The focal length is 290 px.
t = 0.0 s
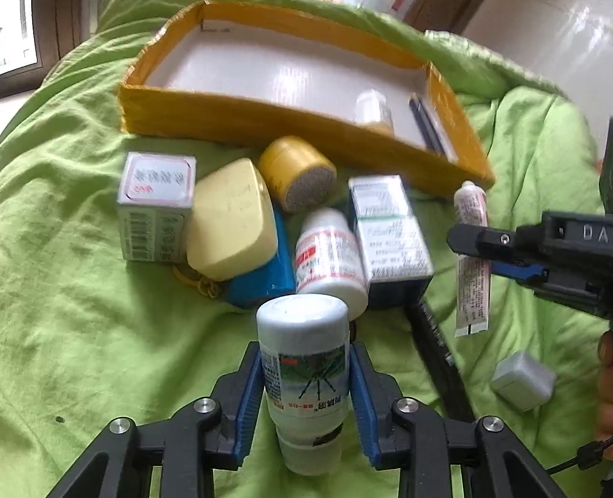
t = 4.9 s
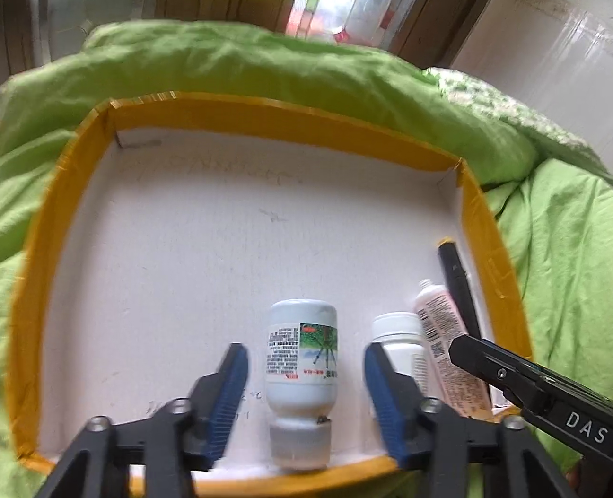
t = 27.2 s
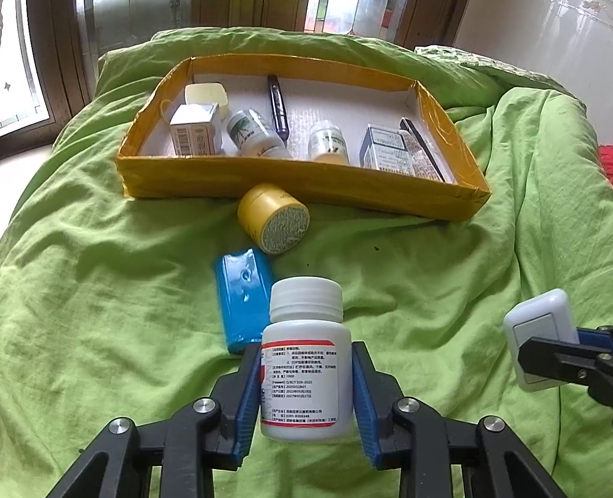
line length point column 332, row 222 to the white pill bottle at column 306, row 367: 13.7 cm
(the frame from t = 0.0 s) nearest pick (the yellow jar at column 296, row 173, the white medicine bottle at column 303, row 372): the white medicine bottle
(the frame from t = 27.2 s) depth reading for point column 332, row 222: 21.3 cm
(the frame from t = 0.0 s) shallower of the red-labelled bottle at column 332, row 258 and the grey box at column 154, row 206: the grey box
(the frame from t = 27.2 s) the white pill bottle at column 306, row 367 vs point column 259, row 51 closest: the white pill bottle at column 306, row 367
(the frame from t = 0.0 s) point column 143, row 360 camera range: 10.9 cm
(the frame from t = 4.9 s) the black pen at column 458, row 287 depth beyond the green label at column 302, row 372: 8.7 cm
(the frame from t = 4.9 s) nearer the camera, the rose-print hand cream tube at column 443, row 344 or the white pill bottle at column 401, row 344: the white pill bottle
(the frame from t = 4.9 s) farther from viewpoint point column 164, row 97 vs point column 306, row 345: point column 164, row 97
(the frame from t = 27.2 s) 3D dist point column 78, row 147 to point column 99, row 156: 4.9 cm
